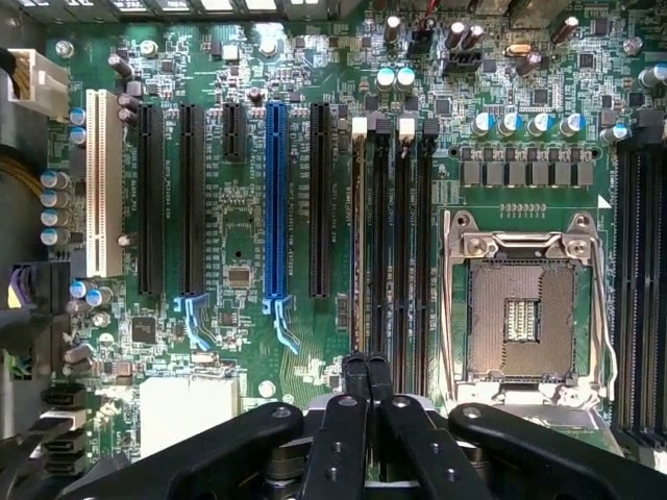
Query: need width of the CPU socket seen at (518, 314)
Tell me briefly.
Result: Around 1.9 in, I'd say.
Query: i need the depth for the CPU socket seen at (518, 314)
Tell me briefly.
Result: Estimated at 7.6 in.
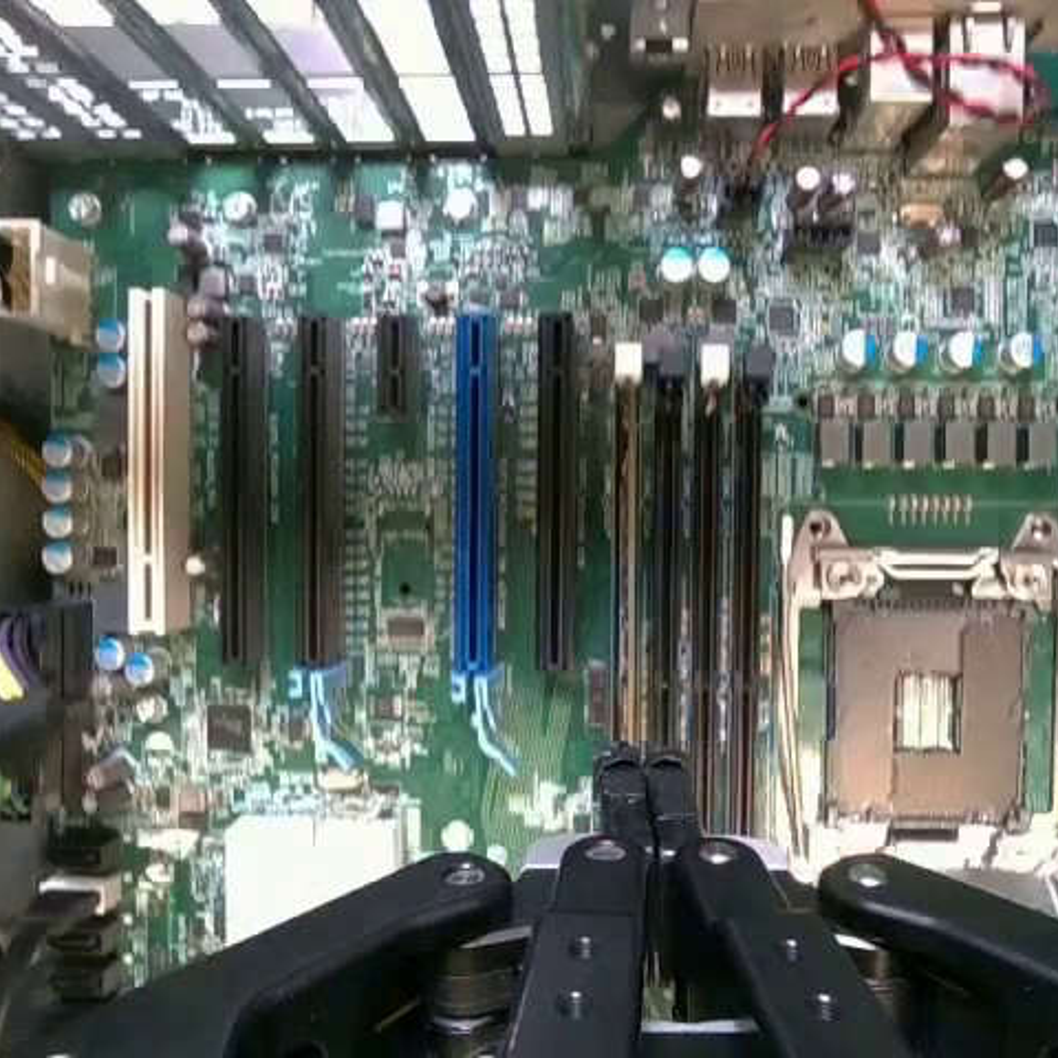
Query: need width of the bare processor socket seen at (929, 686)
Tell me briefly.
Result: Around 1.9 in, I'd say.
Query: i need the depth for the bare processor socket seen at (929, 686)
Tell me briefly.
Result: Estimated at 8.7 in.
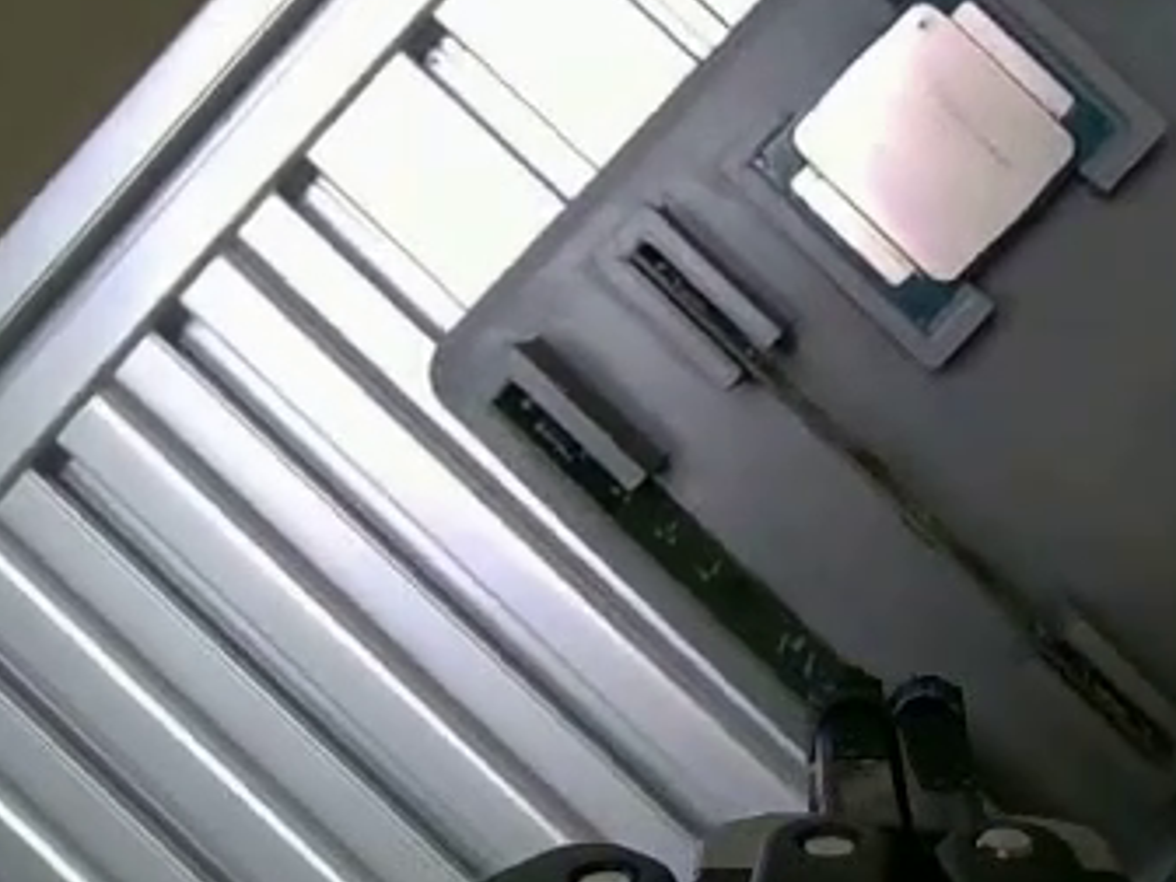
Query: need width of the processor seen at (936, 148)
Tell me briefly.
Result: Around 1.7 in, I'd say.
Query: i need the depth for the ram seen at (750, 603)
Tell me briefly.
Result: Estimated at 10.4 in.
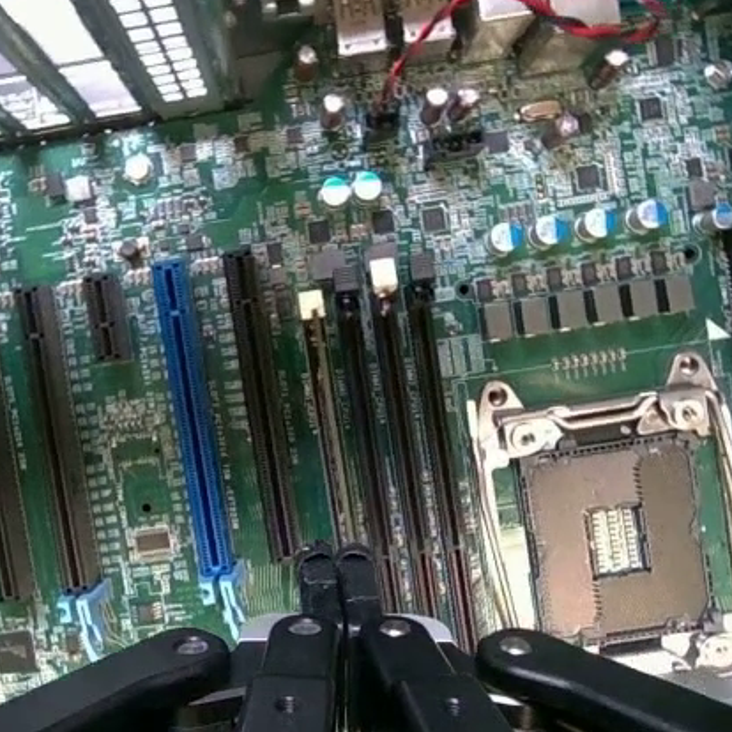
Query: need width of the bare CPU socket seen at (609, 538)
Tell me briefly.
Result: Around 1.8 in, I'd say.
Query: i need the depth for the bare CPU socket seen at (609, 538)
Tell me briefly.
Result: Estimated at 8.0 in.
